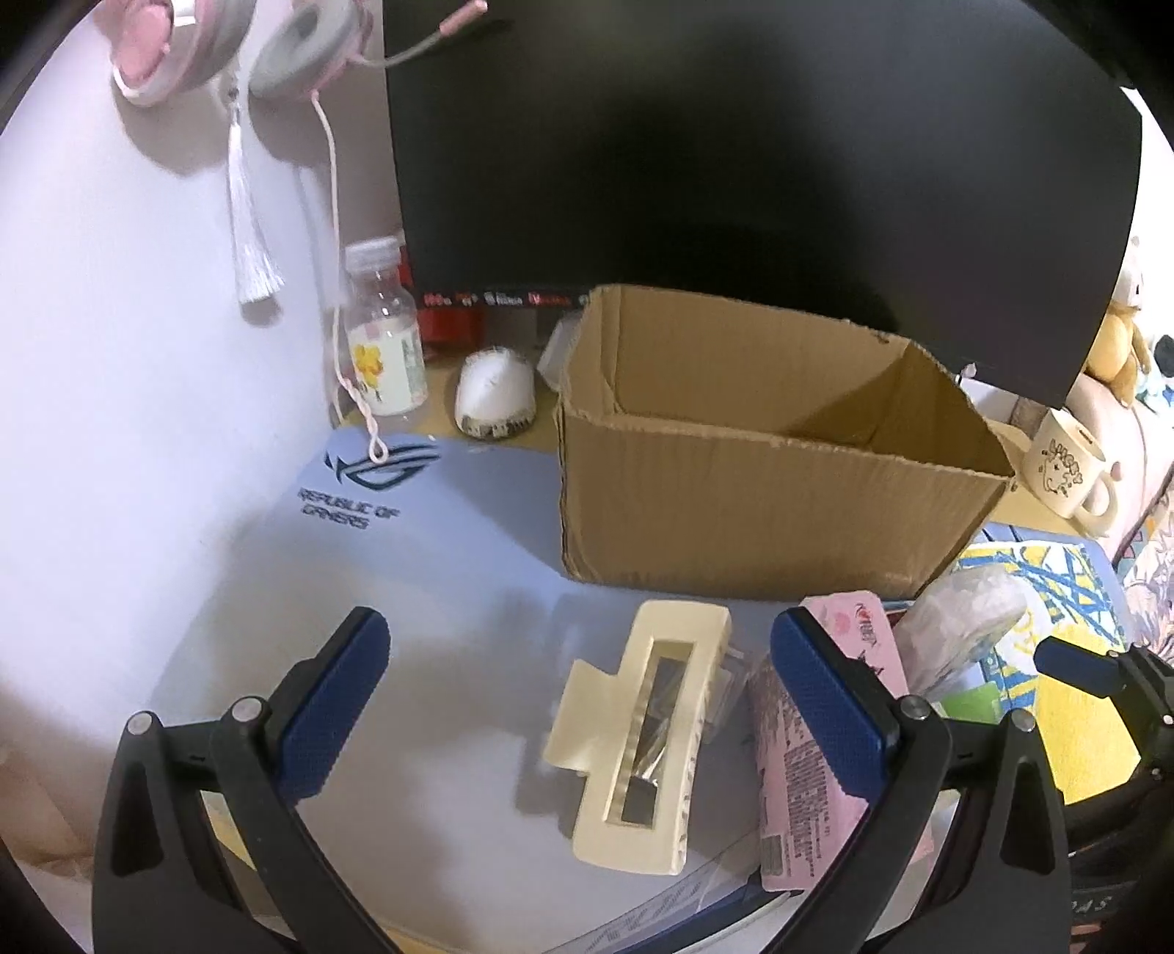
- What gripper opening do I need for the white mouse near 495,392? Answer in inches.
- Approx. 2.3 inches
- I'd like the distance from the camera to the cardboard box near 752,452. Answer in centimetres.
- Approx. 15.2 centimetres
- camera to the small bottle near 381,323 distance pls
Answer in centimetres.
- Approx. 28.4 centimetres
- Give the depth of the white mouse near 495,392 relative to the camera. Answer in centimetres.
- Approx. 32.2 centimetres
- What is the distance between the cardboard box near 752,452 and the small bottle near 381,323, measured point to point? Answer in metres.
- Approx. 0.261 metres
